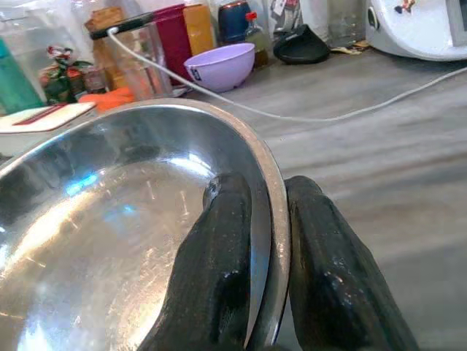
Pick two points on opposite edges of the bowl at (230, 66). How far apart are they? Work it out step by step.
Physical span ~ 11.4 cm
Edges: (192, 78), (254, 59)
Span in pixels = sqrt((254 - 192)**2 + (78 - 59)**2) = 65 px
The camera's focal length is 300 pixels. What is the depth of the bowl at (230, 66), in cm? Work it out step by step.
Distance from the camera = focal length * physical span / span in pixels = 300 * 11.4 / 65 = 52.6 cm
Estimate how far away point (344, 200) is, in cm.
21.6
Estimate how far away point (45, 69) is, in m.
0.610
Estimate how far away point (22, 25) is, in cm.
63.5
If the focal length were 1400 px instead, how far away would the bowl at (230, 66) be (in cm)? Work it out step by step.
Distance from the camera = focal length * physical span / span in pixels = 1400 * 11.4 / 65 = 245.5 cm
